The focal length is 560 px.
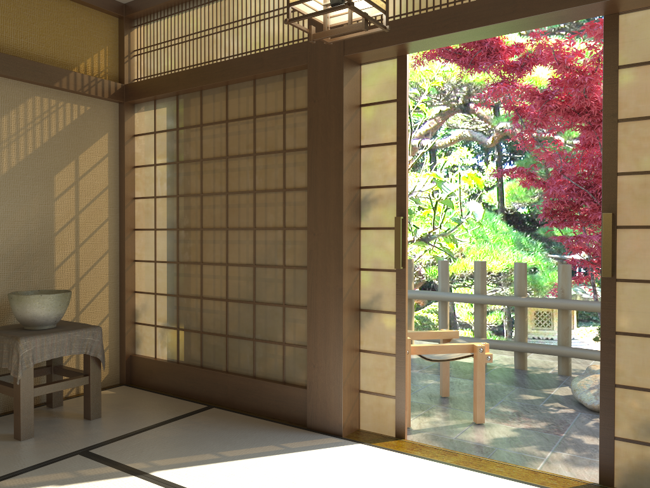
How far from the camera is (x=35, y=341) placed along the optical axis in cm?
326

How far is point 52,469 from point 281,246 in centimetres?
177

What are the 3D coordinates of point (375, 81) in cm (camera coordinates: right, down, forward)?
(30, -98, 338)

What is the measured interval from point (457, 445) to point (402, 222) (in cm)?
142

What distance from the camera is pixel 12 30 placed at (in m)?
3.78

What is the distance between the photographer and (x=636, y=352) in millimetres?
2617

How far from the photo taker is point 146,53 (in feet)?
14.5

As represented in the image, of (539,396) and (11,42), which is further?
(539,396)

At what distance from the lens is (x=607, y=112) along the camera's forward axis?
8.74ft

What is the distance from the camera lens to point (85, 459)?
2952mm

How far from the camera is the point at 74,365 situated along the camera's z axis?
4.18m

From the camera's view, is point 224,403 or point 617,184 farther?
point 224,403

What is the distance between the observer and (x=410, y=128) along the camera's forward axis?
9174mm

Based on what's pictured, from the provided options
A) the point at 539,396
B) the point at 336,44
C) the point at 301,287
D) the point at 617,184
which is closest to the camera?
the point at 617,184

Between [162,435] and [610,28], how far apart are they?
321 centimetres

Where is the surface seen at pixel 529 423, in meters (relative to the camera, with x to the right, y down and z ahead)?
(1.40, 1.23, 3.87)

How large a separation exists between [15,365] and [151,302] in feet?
4.26

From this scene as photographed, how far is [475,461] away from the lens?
9.72ft

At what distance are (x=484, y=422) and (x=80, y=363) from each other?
297 centimetres

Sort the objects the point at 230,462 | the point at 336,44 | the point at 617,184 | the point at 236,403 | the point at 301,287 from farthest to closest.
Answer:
the point at 236,403
the point at 301,287
the point at 336,44
the point at 230,462
the point at 617,184

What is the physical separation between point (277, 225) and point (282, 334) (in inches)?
27.9

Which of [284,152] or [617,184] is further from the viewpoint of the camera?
[284,152]

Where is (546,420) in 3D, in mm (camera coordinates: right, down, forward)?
(1545, 1231, 3921)
